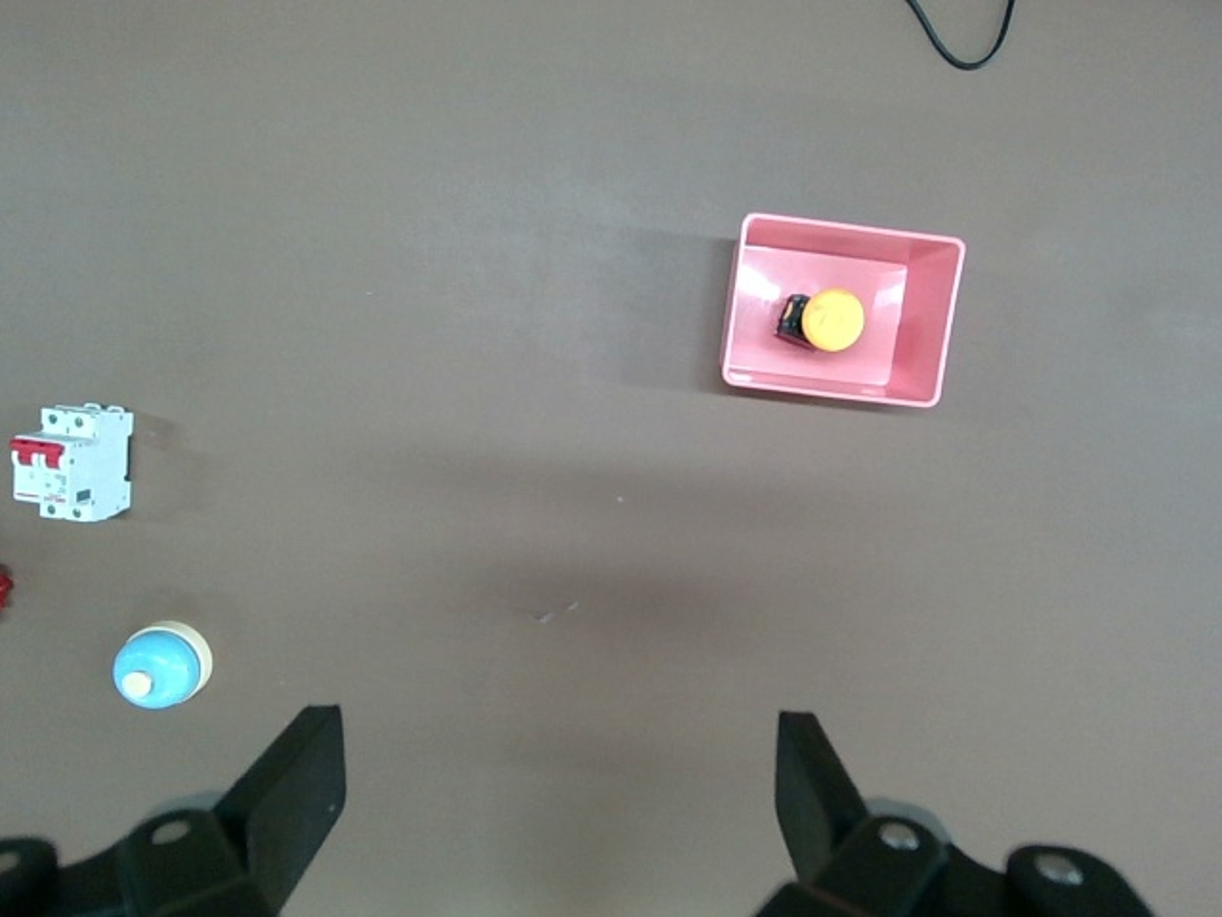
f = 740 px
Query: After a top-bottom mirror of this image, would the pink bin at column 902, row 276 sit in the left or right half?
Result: right
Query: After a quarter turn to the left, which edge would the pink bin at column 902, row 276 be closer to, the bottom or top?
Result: top
